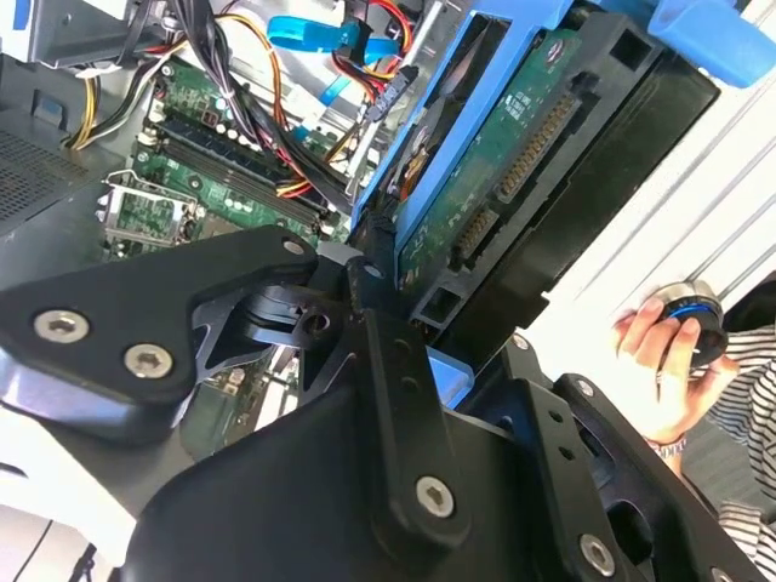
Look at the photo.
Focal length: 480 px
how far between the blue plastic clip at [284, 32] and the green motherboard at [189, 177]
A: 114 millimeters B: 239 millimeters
B
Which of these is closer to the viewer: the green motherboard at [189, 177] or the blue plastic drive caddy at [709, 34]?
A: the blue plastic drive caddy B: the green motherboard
A
